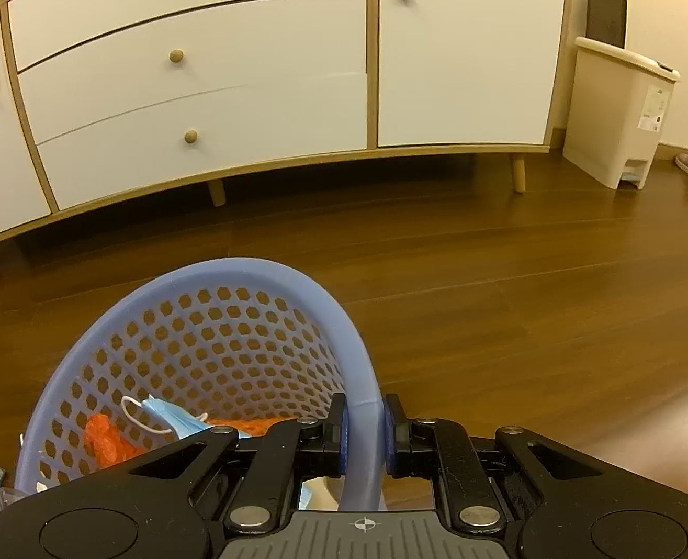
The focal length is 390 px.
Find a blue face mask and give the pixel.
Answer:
(176, 415)

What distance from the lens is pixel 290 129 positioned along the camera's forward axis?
61.1 centimetres

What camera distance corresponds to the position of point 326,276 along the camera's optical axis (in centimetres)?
57.7

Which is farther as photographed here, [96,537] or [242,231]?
[242,231]

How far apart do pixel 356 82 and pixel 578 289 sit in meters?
0.504

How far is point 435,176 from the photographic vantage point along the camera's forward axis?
2.782ft

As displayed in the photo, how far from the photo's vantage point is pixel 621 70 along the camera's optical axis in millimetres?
683

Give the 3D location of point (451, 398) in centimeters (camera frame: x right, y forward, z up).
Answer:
(12.3, 41.0, -13.5)

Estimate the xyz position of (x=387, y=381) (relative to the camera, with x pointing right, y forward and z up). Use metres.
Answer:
(0.051, 0.431, -0.118)

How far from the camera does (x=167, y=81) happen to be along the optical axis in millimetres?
505

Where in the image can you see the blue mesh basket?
(281,272)

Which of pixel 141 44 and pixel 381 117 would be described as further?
pixel 381 117

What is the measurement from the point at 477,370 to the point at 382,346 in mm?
124

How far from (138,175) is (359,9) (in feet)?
1.513

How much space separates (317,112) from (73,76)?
42.7cm

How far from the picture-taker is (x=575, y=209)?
0.767 meters

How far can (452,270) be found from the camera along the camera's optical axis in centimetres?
58.8

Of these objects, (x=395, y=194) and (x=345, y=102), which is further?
(x=395, y=194)

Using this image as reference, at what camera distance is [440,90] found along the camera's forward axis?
608 mm
